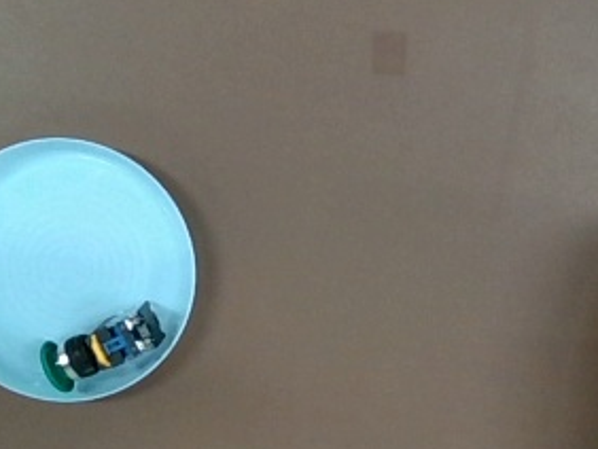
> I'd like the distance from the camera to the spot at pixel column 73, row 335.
596 mm
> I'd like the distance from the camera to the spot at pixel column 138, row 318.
574 mm
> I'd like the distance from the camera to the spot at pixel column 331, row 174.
582 mm
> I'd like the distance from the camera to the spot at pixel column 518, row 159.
575 mm
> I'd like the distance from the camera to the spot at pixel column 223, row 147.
585 mm
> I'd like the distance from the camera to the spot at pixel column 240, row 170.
585 mm
